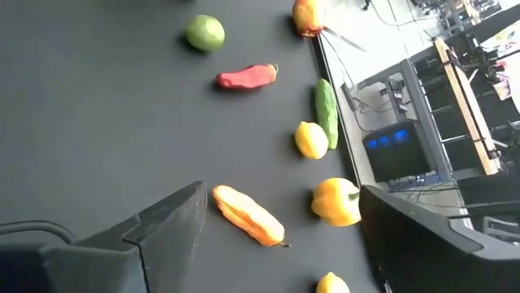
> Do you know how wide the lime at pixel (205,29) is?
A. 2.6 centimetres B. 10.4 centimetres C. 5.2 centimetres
C
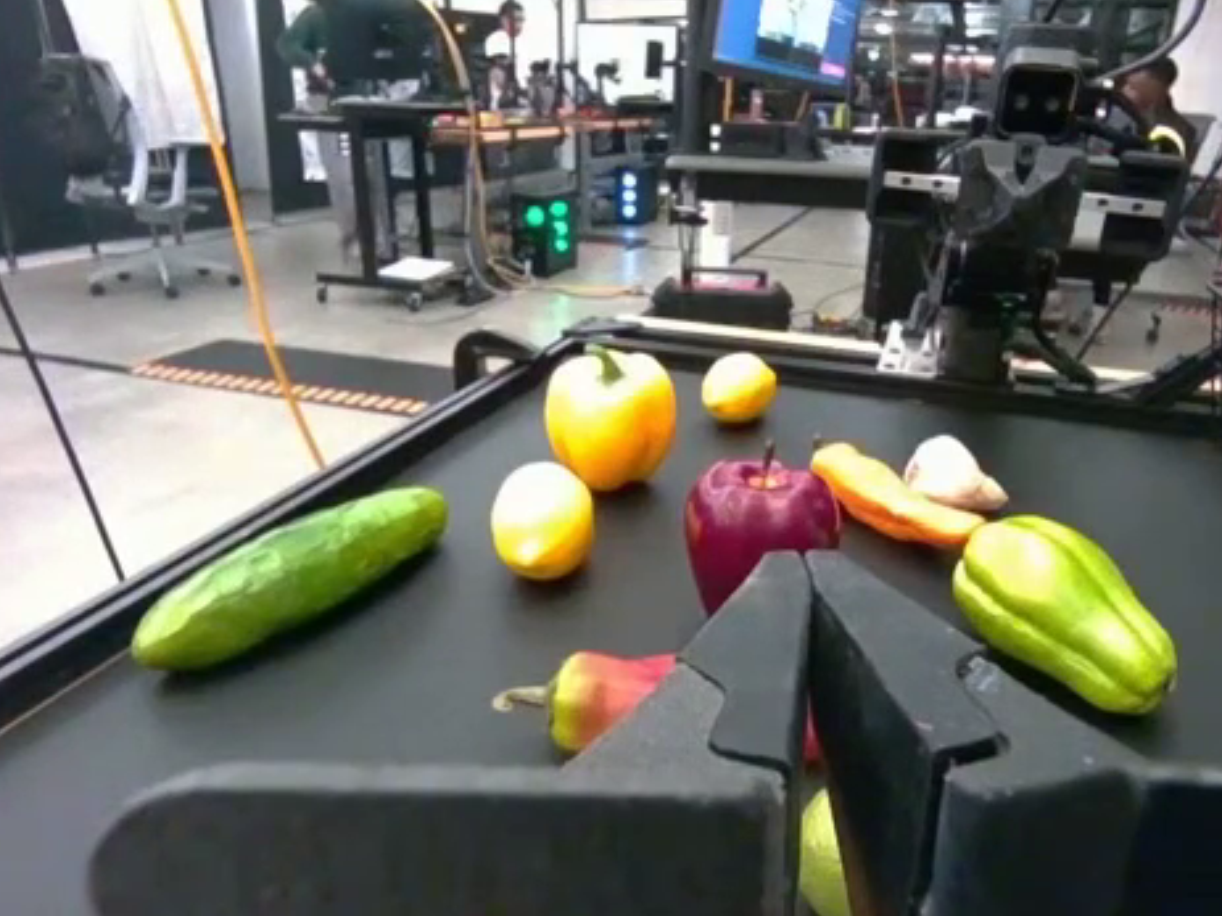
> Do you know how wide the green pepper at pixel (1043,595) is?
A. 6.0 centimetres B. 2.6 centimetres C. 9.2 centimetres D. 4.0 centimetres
A
